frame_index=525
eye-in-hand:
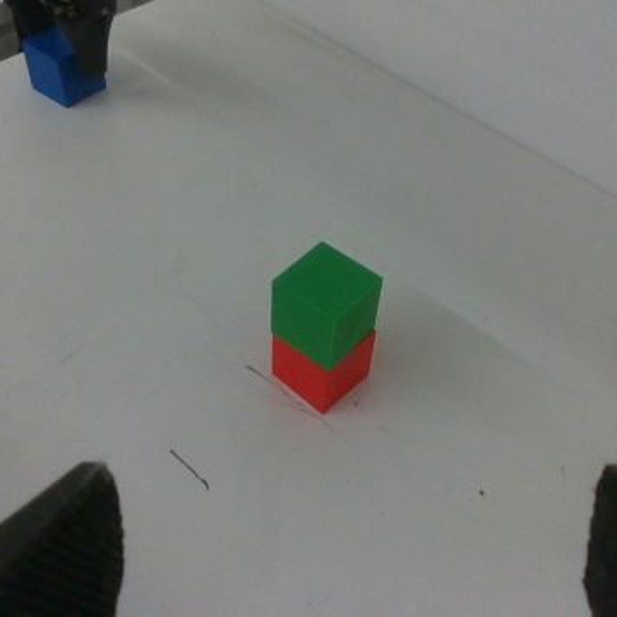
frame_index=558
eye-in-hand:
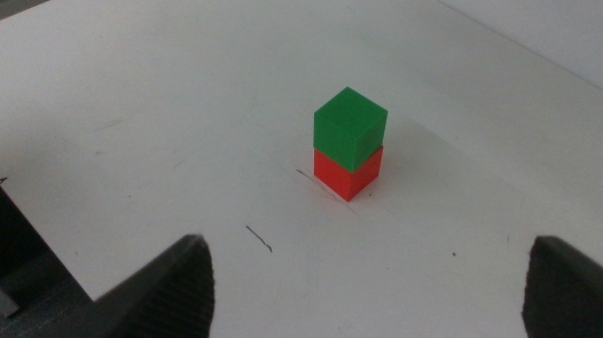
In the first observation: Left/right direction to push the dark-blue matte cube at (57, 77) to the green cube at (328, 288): right.
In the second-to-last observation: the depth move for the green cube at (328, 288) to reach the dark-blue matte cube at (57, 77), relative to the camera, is farther
